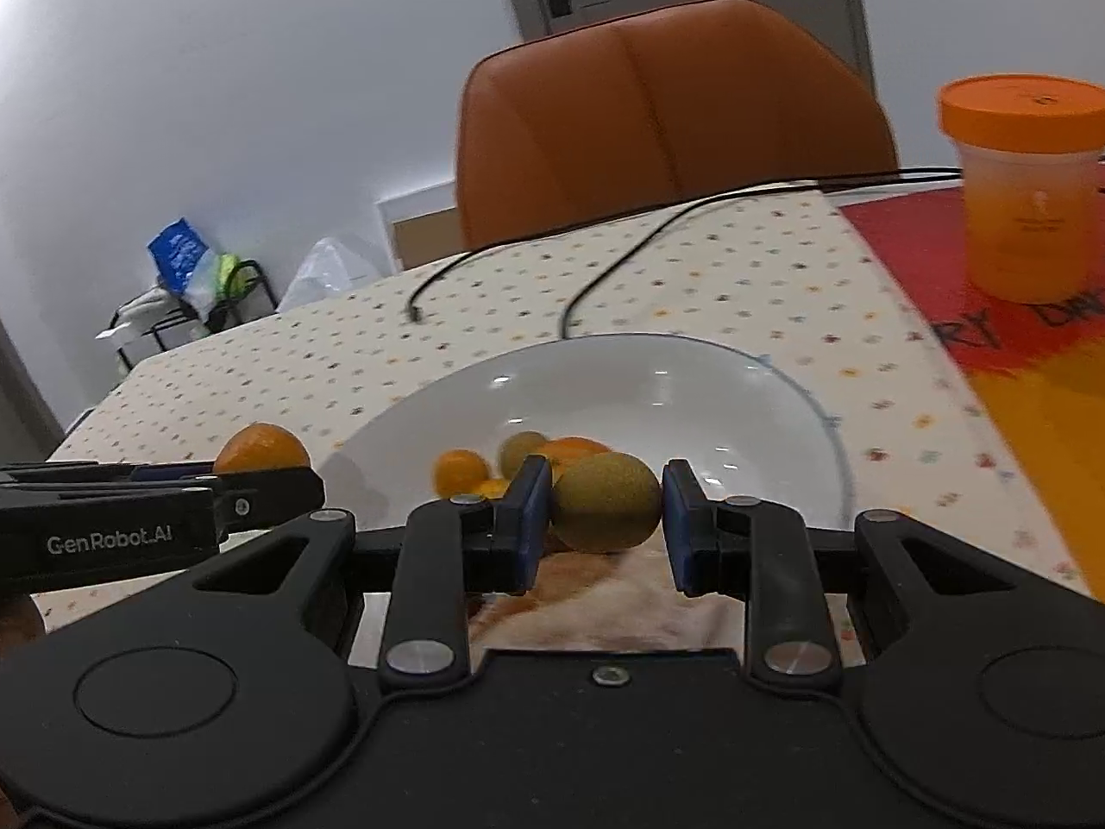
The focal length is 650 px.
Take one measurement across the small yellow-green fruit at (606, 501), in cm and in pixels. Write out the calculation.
True span ≈ 2.0 cm
Edges: (606, 453), (606, 551)
Span in the image = 551 - 453 = 98 px
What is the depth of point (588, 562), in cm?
19.9
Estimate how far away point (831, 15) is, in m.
1.480
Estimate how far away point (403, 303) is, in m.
0.491
